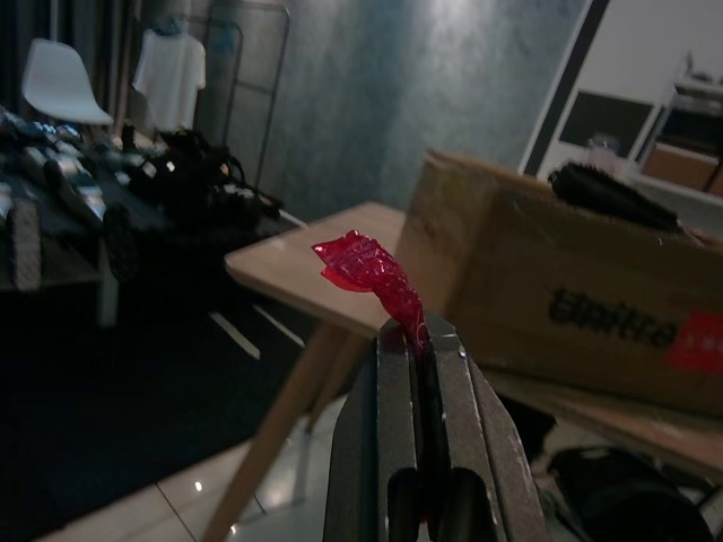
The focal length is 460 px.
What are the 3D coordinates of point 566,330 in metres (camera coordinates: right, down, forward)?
(0.218, 0.067, 0.502)

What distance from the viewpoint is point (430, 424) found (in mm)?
74

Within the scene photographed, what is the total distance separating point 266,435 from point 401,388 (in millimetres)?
631

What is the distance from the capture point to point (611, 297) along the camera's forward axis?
492 millimetres

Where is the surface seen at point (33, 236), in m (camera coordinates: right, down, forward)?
(-0.771, -0.076, 1.046)

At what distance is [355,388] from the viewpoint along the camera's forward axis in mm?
81

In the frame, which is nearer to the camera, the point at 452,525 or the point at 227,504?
the point at 452,525

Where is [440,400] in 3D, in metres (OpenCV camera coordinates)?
(0.012, 0.022, 0.076)

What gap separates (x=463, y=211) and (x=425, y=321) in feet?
1.38

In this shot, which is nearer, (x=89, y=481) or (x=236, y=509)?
(x=236, y=509)

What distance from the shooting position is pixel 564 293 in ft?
1.59

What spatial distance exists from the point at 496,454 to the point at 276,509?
3.530 ft

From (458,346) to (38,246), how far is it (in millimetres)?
1248

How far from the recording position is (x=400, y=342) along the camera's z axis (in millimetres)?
89

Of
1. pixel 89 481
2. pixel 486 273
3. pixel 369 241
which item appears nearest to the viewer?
pixel 369 241

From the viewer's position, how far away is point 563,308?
492 millimetres

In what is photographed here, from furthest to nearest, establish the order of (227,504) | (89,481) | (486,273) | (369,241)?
(89,481) → (227,504) → (486,273) → (369,241)

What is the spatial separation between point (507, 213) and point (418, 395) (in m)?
0.40

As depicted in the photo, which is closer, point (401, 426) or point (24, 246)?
point (401, 426)

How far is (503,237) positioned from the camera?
1.501 ft

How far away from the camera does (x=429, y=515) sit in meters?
0.07

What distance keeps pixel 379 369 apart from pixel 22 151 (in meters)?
1.72

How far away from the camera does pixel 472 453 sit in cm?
6.8
